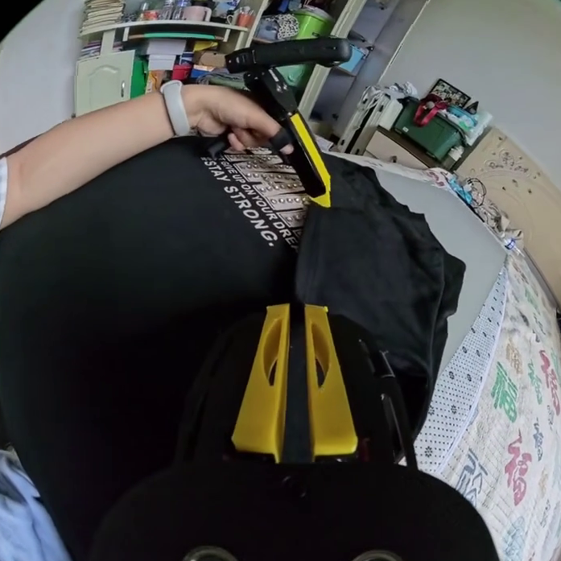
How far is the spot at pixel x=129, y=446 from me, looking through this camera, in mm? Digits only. 101
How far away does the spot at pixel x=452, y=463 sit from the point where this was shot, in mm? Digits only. 147
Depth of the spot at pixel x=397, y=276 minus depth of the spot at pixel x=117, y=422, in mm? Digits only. 167
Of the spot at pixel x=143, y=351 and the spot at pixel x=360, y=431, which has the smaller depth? spot at pixel x=360, y=431
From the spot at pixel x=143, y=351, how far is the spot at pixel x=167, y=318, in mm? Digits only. 32
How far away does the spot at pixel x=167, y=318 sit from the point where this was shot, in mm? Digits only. 163
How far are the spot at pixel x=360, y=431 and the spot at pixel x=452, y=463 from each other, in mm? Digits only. 242
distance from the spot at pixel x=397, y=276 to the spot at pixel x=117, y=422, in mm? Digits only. 325
